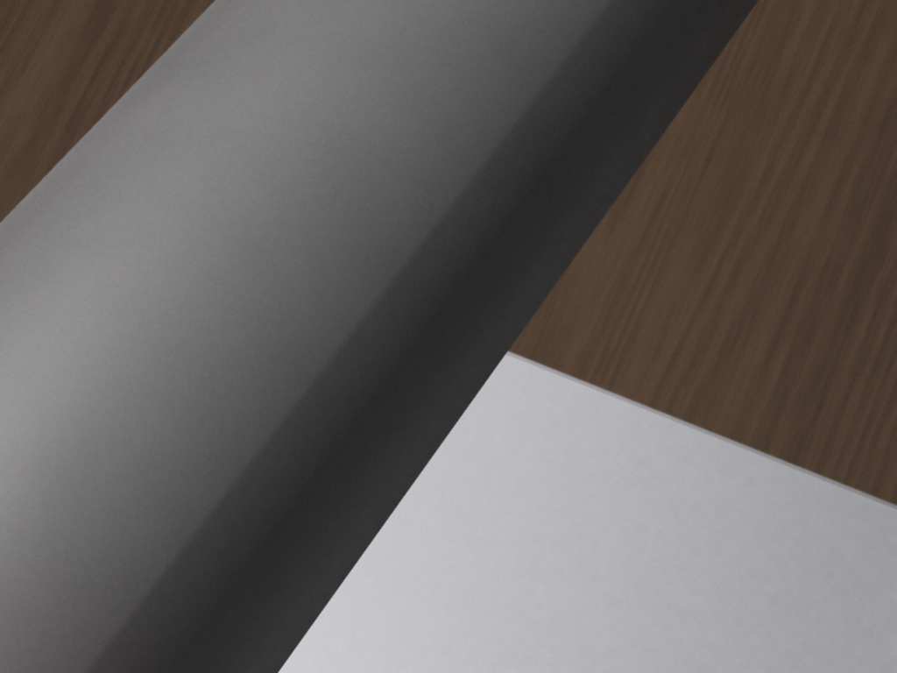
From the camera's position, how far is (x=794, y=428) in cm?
182.4

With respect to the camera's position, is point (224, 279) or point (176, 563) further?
point (224, 279)

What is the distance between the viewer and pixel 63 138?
1.898 metres

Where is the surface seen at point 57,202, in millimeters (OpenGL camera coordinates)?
(-56, 19, -364)

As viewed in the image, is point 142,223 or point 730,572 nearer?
point 142,223

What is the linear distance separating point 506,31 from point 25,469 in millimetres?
116

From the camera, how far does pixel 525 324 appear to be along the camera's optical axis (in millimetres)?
403

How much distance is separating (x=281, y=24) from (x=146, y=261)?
57mm

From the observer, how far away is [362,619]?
0.839 meters

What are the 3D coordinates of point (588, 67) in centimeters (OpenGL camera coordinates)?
(2.2, 4.3, -40.8)

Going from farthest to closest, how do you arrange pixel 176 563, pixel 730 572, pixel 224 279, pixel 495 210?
pixel 730 572
pixel 495 210
pixel 224 279
pixel 176 563

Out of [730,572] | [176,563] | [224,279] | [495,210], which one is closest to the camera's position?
[176,563]

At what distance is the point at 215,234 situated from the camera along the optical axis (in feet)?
1.168

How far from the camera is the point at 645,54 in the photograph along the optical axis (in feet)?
1.382

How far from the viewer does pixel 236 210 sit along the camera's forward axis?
360mm

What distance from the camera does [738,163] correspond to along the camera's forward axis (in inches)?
74.56

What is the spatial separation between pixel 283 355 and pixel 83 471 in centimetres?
3.7

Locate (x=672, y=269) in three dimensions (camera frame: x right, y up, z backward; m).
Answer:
(0.164, 0.049, -1.865)

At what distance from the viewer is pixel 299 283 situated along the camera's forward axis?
14.04 inches

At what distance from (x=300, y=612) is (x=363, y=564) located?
1.612 ft

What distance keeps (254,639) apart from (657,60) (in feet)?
0.437

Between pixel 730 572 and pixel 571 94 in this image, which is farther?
pixel 730 572

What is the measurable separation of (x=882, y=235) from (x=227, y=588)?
1.581 metres
